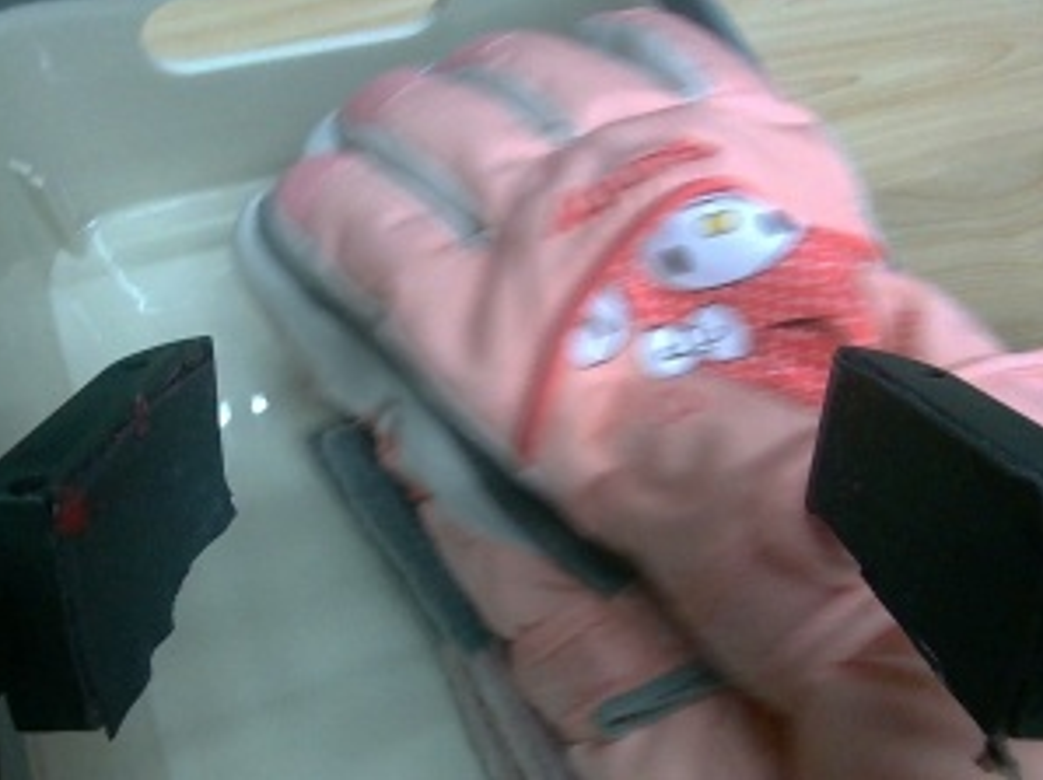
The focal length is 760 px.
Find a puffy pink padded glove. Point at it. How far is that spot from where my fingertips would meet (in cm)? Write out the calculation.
Where the fingertips would meet: pixel (517, 404), depth ≈ 11.2 cm
Puffy pink padded glove: pixel (565, 260), depth ≈ 12.9 cm
Forward = object depth - fingertip depth = 12.9 - 11.2 = 1.7 cm
Right of the fingertips ≈ 1.0 cm
Down from the fingertips ≈ -2.3 cm
Straight-line distance = sqrt(forward^2 + right^2 + down^2) = sqrt(1.7^2 + 1.0^2 + (-2.3)^2) = 3.0 cm
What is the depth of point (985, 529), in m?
0.067
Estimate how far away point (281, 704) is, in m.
0.187
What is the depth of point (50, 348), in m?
0.207
